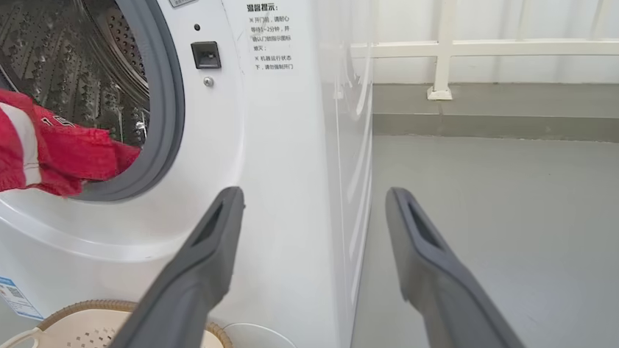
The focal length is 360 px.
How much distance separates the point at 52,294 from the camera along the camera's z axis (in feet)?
1.731

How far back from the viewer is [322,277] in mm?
359

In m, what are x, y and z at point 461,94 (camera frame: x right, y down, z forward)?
(0.447, -0.235, 1.051)

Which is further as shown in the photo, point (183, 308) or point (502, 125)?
point (502, 125)

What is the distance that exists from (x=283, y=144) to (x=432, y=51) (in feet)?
2.677

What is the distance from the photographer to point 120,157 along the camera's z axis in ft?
1.166

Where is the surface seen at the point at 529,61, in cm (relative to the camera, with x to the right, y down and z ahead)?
(65.4, -33.5, 104.9)

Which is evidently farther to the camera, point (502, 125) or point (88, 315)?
point (502, 125)

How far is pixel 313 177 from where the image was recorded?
294 millimetres

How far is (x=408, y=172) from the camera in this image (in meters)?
0.887

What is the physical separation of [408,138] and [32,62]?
0.858m

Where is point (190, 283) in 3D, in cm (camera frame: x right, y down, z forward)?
(-2.3, 2.1, 7.3)

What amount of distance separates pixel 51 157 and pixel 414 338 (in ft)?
1.658

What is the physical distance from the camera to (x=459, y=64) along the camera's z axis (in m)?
1.089

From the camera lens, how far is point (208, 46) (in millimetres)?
268

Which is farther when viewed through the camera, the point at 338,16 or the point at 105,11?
the point at 105,11

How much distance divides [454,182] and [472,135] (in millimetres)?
223

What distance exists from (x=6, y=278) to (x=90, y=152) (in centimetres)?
37.9

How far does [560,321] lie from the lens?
1.775 ft

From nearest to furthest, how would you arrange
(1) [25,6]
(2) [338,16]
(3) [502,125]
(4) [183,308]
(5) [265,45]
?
(4) [183,308], (5) [265,45], (2) [338,16], (1) [25,6], (3) [502,125]

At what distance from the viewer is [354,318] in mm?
538

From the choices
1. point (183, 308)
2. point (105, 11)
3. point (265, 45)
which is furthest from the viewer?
point (105, 11)

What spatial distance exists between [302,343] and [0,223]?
0.410 metres
